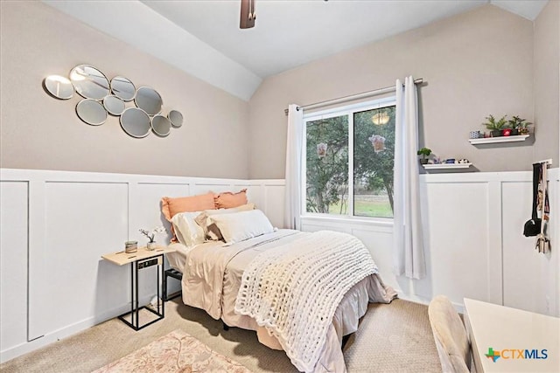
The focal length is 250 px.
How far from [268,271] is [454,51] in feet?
8.92

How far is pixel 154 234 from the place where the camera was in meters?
2.54

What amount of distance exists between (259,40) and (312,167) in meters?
1.72

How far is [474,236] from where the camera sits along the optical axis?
2.28 metres

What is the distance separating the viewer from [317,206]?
347 centimetres

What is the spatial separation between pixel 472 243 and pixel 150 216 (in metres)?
3.15

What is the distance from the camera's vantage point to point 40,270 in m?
1.88

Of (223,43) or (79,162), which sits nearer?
(79,162)

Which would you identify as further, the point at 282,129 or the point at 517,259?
the point at 282,129

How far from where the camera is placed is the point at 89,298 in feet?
7.04

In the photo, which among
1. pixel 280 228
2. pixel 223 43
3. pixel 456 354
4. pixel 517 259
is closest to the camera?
pixel 456 354

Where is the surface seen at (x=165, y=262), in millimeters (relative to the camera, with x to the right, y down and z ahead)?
(-1257, 838, 2715)

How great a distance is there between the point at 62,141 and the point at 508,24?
398 centimetres

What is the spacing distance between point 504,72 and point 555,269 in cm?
167

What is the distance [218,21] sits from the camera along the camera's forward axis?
2.51 m

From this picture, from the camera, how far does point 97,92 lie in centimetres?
223

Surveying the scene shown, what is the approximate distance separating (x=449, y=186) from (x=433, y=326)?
77.2 inches

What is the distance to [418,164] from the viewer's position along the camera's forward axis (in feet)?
8.38

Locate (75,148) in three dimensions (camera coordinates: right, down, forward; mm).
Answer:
(-1768, -326, 2135)

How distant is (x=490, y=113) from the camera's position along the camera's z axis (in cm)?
225

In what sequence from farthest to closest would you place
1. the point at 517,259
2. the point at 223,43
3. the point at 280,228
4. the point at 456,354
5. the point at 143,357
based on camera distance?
the point at 280,228 > the point at 223,43 > the point at 517,259 > the point at 143,357 > the point at 456,354

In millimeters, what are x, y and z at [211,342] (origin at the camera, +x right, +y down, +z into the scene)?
(-540, 1231, 1939)

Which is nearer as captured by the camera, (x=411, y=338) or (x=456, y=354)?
(x=456, y=354)
